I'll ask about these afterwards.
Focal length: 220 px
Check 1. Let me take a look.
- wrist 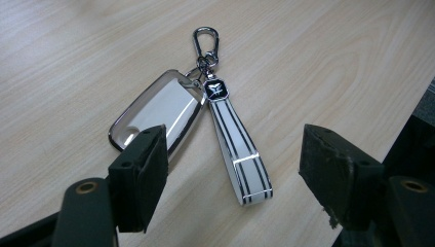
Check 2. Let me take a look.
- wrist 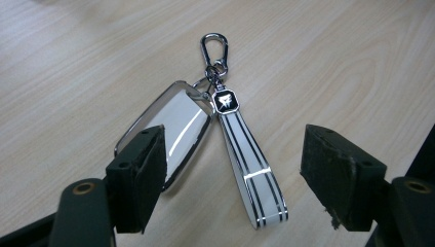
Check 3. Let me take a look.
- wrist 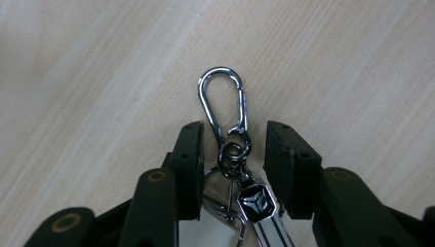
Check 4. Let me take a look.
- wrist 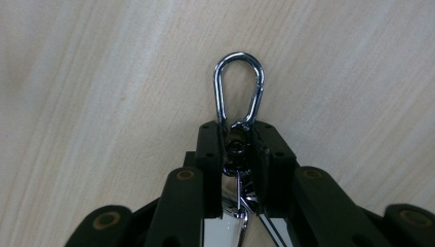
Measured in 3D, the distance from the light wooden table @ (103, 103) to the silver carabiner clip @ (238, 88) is 6.5 cm.
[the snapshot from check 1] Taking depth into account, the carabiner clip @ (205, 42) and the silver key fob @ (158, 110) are 8.1 cm apart.
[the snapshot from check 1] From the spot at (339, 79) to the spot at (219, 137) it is 11.4 cm.
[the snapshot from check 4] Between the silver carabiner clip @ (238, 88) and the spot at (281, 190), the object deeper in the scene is the silver carabiner clip @ (238, 88).
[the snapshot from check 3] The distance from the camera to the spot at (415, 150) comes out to 11.3 cm.
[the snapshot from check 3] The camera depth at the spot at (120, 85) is 11.2 cm.
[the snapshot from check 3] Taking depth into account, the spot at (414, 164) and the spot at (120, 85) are 15.5 cm apart.
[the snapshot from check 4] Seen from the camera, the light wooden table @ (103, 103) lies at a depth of 10.6 cm.
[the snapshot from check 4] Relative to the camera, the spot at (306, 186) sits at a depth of 6.3 cm.
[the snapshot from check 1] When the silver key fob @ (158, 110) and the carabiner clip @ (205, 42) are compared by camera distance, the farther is the carabiner clip.
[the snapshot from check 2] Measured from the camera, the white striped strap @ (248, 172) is 12.0 cm away.
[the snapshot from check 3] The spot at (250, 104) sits 11.2 cm from the camera.
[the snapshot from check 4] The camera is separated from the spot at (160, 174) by 11.5 cm.
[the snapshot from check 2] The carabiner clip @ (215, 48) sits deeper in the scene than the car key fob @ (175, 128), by 4.5 cm.
